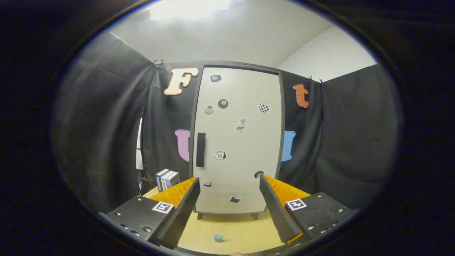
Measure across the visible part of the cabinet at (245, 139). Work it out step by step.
Actual size ≈ 36.1 cm
Opposite edges: (190, 136), (283, 142)
Size in pixels = √((283 − 190)² + (142 − 136)²) = 93 px
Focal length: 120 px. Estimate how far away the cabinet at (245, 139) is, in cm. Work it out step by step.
Depth = focal length × actual size ÷ size in pixels = 120 × 36.1 ÷ 93 = 46.6 cm
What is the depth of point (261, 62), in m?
2.130
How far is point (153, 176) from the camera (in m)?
0.833
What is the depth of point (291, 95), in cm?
93.1
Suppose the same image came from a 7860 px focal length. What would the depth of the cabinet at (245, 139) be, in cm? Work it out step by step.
Depth = focal length × actual size ÷ size in pixels = 7860 × 36.1 ÷ 93 = 3051.0 cm
